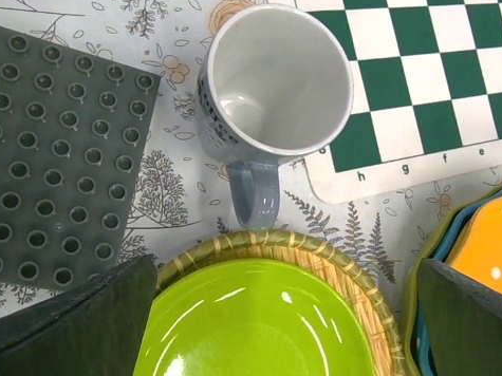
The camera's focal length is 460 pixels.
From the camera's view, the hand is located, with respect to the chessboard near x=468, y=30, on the left.
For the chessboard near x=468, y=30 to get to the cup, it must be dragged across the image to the left.
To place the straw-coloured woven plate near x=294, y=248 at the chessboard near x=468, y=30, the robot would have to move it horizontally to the right in the image.
